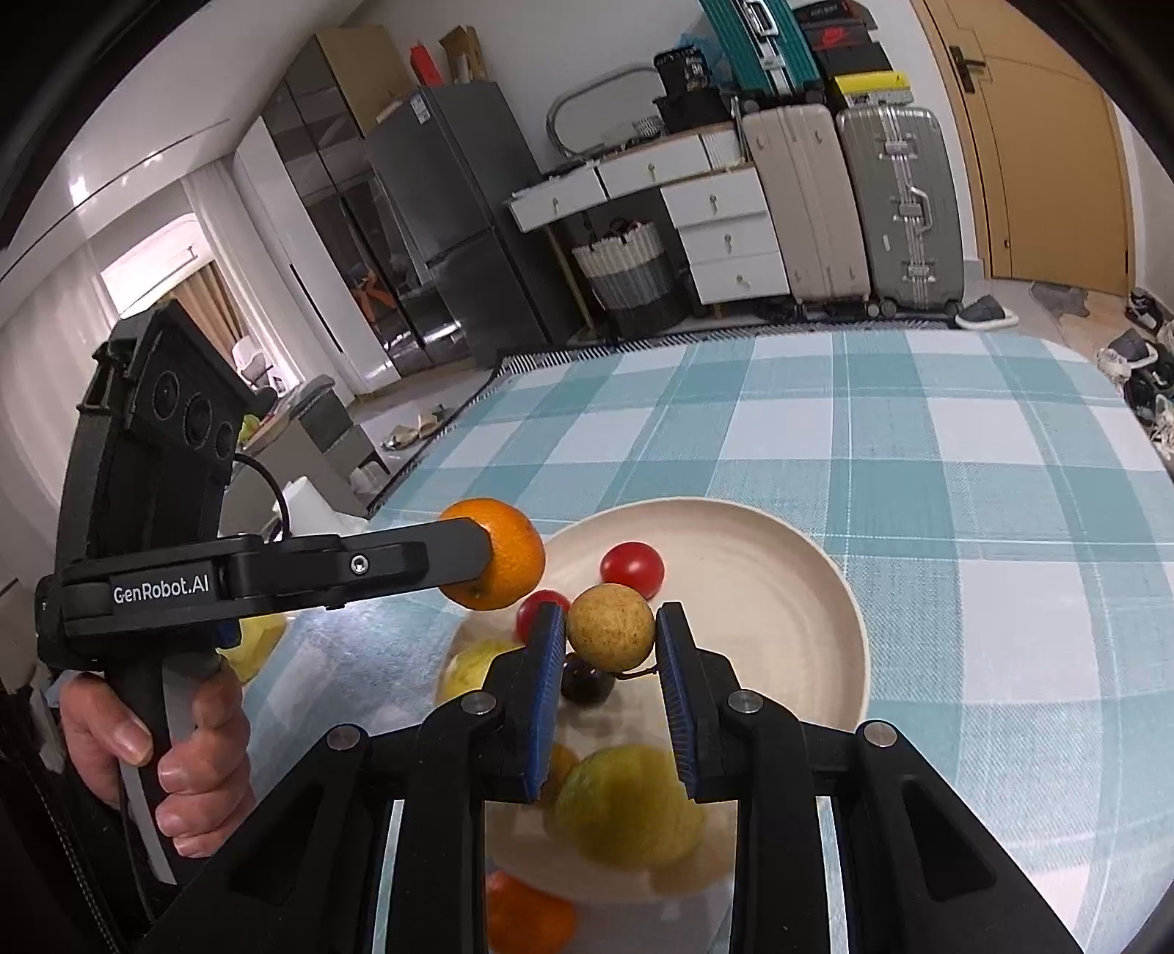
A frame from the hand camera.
Is the measured width of the small tan round fruit near (609, 621) above 7 centimeters?
Options: No | Yes
Answer: No
left or right: which way does the plate near (764, 597) go to reach the fridge near (450, 157)?
Options: left | right
Answer: left
What 3D move in camera directions (left/right, up/down, forward/back) takes the fridge near (450, 157) to the position of the small tan round fruit near (609, 621)?
Options: 72.7 centimeters to the left, then 165.1 centimeters up, then 138.5 centimeters back | 72.7 centimeters to the right, then 165.1 centimeters up, then 138.5 centimeters back | 72.7 centimeters to the right, then 165.1 centimeters down, then 138.5 centimeters back | 72.7 centimeters to the left, then 165.1 centimeters down, then 138.5 centimeters back
Answer: 72.7 centimeters to the right, then 165.1 centimeters down, then 138.5 centimeters back
If a person carried the plate near (764, 597) to the small tan round fruit near (609, 621), would they be moving it farther from the camera or closer to the camera?
Options: farther | closer
Answer: closer
To bring the fridge near (450, 157) over to the plate near (764, 597), does the robot need to move it down or up in the image?
Options: up | down
Answer: down
